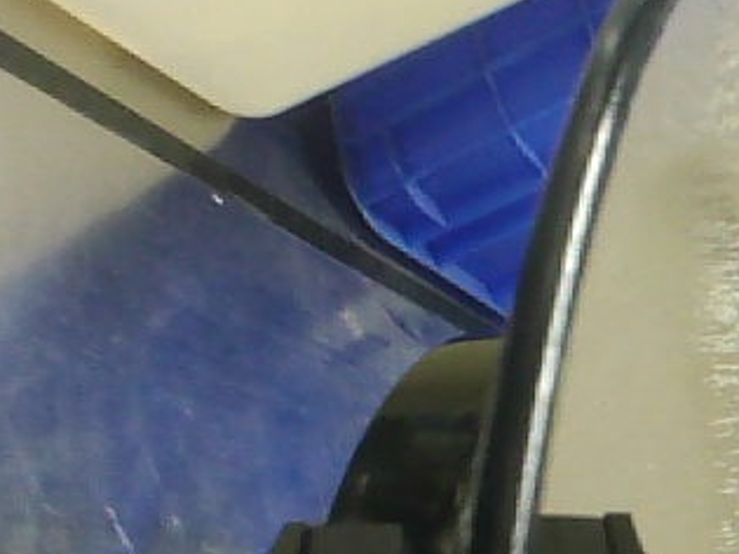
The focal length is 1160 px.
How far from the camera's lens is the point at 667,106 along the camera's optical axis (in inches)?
6.51

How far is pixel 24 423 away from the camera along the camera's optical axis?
0.310 meters

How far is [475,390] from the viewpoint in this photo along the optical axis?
126 millimetres

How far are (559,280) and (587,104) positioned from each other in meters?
0.020

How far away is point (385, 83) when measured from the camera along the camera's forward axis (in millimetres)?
519

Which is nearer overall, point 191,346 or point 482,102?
point 191,346

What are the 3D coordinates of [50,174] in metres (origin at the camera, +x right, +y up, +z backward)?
(-0.096, 0.031, -0.360)

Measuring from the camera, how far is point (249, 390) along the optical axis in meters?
0.401

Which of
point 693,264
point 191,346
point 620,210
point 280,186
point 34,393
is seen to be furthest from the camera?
point 280,186

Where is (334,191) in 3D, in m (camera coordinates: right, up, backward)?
(-0.015, 0.038, -0.511)

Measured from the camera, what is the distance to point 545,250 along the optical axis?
0.107 m

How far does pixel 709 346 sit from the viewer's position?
19.5cm

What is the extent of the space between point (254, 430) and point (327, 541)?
0.292 metres

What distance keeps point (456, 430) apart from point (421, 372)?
0.076ft

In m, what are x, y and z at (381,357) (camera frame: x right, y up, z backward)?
(0.005, -0.035, -0.490)

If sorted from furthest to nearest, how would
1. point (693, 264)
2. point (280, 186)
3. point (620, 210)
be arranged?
point (280, 186)
point (693, 264)
point (620, 210)

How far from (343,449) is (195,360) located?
0.084 m

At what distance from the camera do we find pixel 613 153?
0.111 metres

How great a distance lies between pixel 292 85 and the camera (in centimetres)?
44.2

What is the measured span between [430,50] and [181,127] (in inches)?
5.24

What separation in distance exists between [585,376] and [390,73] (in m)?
0.372

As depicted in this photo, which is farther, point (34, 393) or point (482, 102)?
point (482, 102)

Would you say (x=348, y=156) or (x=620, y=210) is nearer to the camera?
(x=620, y=210)
